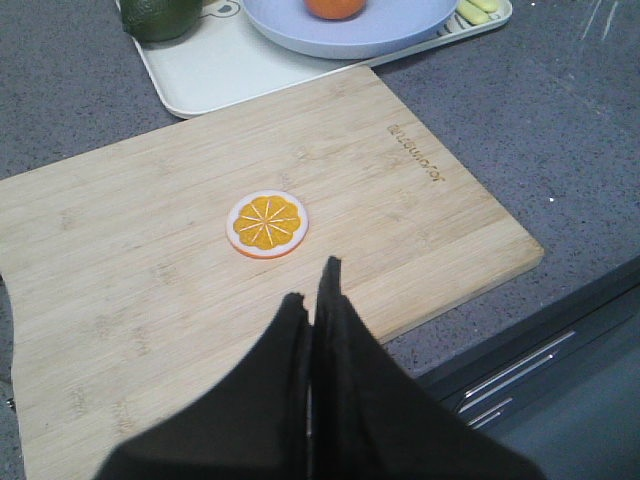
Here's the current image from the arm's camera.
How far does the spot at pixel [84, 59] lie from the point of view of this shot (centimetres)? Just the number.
49.0
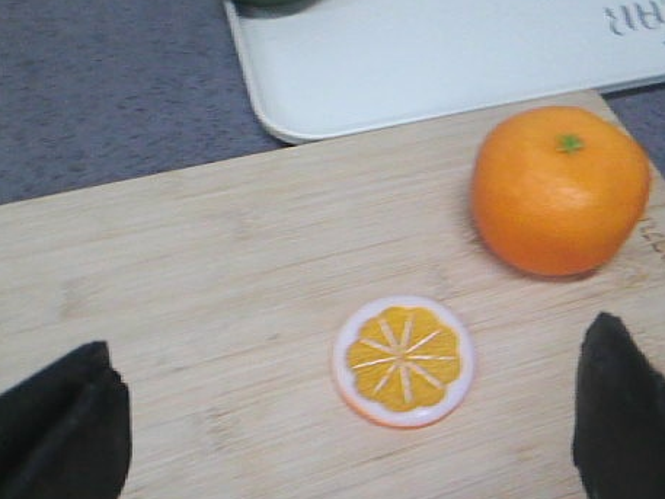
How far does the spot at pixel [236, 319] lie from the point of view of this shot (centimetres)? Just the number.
29.9
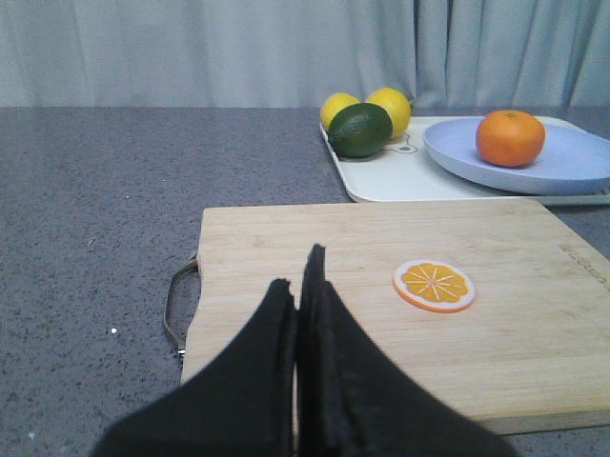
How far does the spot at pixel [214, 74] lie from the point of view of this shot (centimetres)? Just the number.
74.1
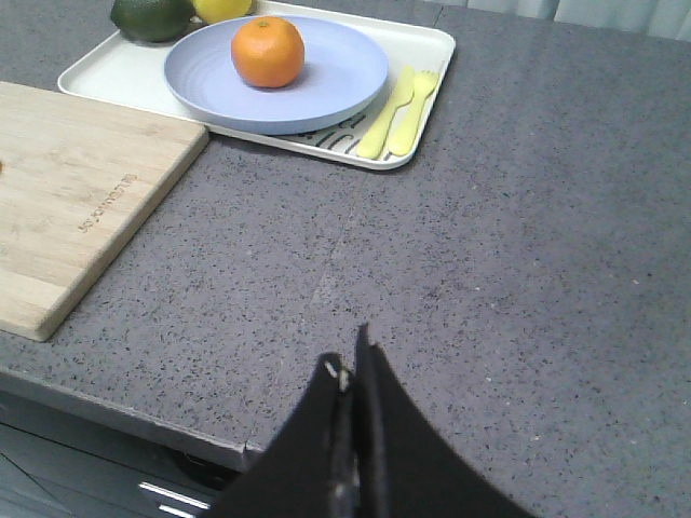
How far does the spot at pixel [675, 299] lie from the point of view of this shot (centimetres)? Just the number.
38.9
